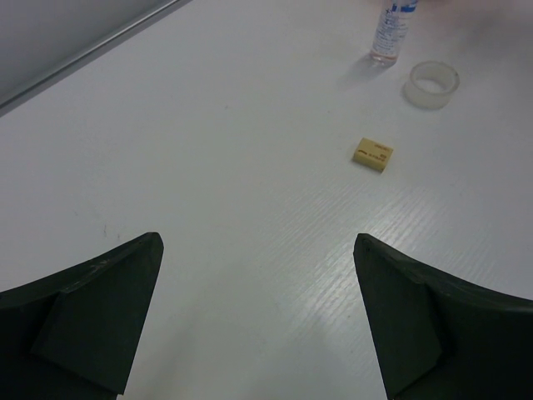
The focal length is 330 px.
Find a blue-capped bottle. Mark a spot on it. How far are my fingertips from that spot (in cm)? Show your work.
Where the fingertips would meet: at (255, 240), depth ≈ 14.9 cm
Blue-capped bottle: at (396, 12), depth ≈ 31.7 cm
Ahead = object depth - fingertip depth = 31.7 - 14.9 = 16.8 cm
Right of the fingertips ≈ 13.2 cm
Down from the fingertips ≈ -20.5 cm
Straight-line distance = √(ahead² + right² + down²) = √(16.8² + 13.2² + (-20.5)²) = 29.6 cm
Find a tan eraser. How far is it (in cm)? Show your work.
Pixel: (372, 154)
Opposite edges: (357, 148), (387, 160)
Size in pixels = √((387 - 357)² + (160 - 148)²) = 32 px
True size ≈ 3.0 cm
Distance from the camera = focal length × true size / size in pixels = 330 × 3.0 / 32 = 30.9 cm
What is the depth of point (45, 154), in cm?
34.8
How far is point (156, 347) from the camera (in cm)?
25.9
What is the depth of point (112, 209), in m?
0.31
